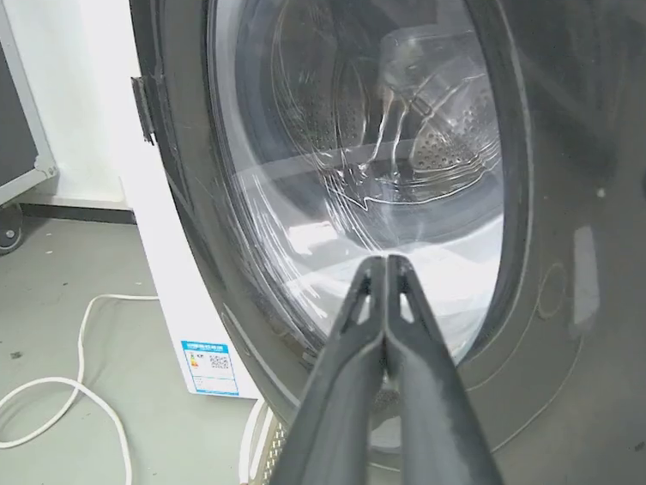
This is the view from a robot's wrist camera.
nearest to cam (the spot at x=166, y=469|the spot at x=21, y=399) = spot at x=166, y=469
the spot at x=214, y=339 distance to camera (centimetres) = 61.5
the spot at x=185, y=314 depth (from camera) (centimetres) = 60.0
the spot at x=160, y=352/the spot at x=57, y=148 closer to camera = spot at x=160, y=352
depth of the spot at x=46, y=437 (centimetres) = 68.3
